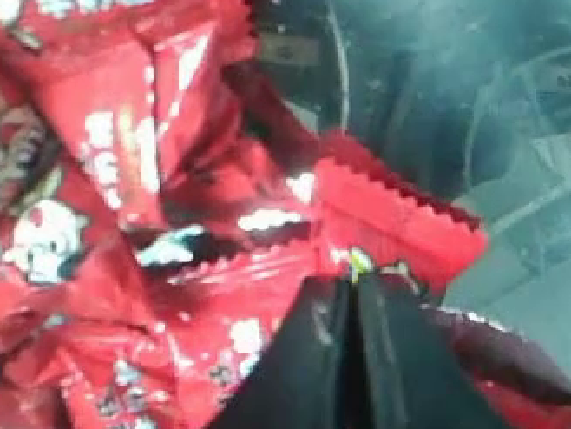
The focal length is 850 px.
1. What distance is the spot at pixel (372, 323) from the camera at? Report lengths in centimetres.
10.1 centimetres.
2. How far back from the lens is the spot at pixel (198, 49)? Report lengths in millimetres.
114 millimetres.
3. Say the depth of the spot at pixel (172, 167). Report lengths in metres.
0.118 metres.
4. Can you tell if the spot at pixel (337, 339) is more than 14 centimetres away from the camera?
No.
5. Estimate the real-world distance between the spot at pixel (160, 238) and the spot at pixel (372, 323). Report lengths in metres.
0.038 metres.
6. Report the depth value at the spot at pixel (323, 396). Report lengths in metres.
0.087 metres.
